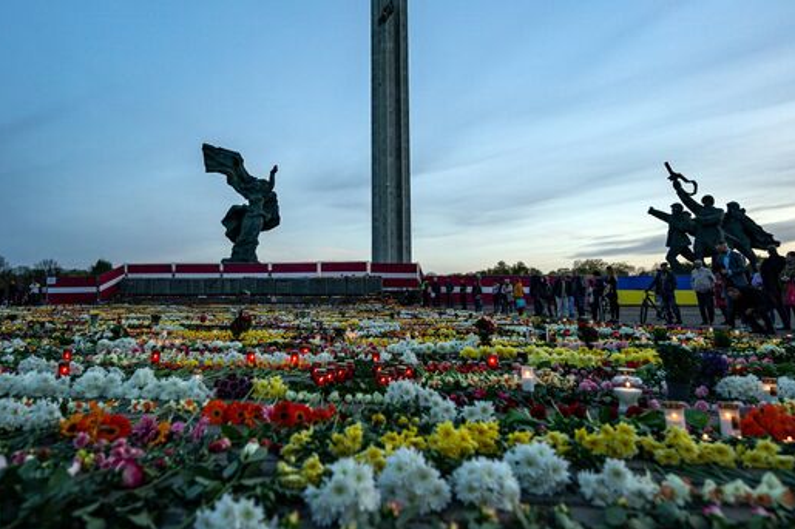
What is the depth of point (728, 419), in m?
3.283
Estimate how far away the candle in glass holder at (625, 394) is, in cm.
406.2
